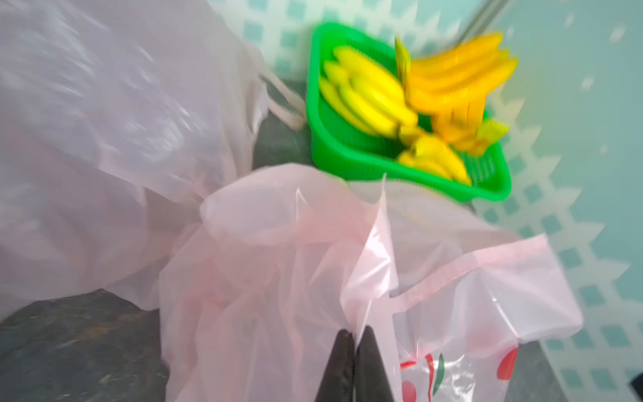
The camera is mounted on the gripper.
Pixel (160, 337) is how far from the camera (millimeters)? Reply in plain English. The camera is separated from pixel (160, 337) by 278 mm.
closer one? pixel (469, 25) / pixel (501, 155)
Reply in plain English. Of pixel (469, 25) and pixel (501, 155), the camera is closer to pixel (501, 155).
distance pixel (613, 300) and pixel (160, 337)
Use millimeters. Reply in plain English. Straight-line distance, pixel (613, 300) to pixel (160, 337): 632 mm.
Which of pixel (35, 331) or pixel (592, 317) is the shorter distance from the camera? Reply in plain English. Of pixel (35, 331) and pixel (592, 317), the one in front from the camera's view is pixel (35, 331).
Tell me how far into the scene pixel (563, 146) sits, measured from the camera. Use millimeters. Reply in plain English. Measured from the camera, pixel (563, 146) is 440 mm away.
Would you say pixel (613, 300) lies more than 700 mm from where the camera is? no
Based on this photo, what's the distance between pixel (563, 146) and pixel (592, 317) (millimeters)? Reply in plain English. The Euclidean distance from pixel (563, 146) to pixel (592, 317) measures 279 mm.
